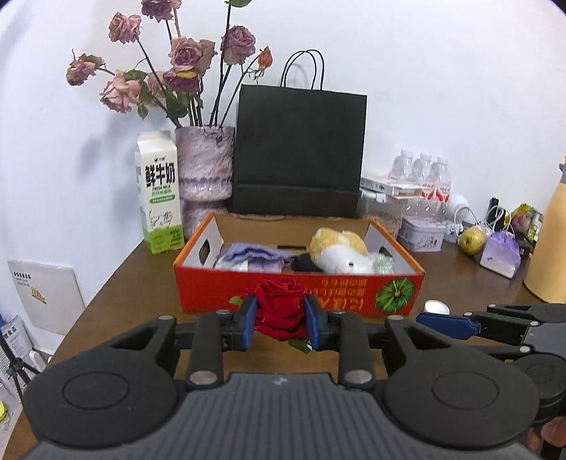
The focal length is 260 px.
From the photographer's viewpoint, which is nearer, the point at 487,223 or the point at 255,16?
the point at 255,16

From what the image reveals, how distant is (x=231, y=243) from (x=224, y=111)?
296mm

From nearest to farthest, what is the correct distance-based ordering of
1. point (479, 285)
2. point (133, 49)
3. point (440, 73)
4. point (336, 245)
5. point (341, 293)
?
point (341, 293)
point (336, 245)
point (479, 285)
point (133, 49)
point (440, 73)

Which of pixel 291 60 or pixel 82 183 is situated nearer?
pixel 291 60

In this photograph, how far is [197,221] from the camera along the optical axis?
519mm

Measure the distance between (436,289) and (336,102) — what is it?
39.3 cm

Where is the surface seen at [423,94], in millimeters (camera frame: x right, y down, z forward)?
(376, -376, 553)

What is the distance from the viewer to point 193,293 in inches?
12.30

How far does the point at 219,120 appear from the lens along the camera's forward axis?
0.540 m

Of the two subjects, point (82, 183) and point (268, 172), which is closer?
point (268, 172)

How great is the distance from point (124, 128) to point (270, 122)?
14.85 inches

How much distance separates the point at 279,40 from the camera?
49.2 cm

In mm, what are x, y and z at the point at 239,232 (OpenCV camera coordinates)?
(-83, -7, 522)

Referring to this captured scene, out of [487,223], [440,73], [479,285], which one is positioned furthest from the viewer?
[487,223]

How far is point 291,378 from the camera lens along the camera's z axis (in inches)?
2.34

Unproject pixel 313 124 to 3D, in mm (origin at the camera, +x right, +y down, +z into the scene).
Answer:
(61, -214, 473)

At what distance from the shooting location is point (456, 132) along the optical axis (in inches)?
23.41

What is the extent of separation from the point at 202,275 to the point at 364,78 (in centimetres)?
57.2

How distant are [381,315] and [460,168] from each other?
1.917 feet

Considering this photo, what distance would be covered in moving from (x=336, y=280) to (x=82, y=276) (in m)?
0.792

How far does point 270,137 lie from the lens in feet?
1.570

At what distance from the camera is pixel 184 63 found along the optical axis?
325mm

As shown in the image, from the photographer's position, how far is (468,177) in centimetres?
64.7
